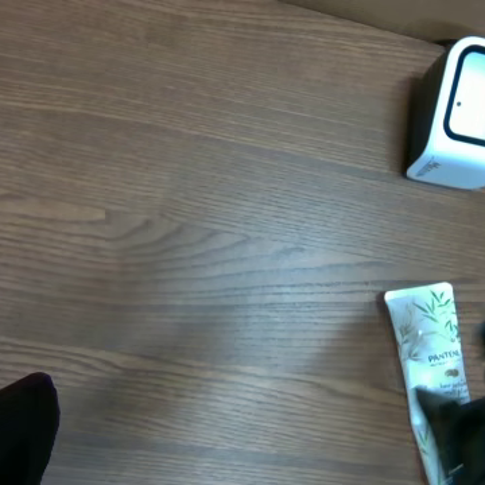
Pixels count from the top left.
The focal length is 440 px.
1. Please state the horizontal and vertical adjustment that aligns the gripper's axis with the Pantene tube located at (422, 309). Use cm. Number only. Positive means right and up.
[+14.2, -17.9]
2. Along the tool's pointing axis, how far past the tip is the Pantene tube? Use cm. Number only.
29.5
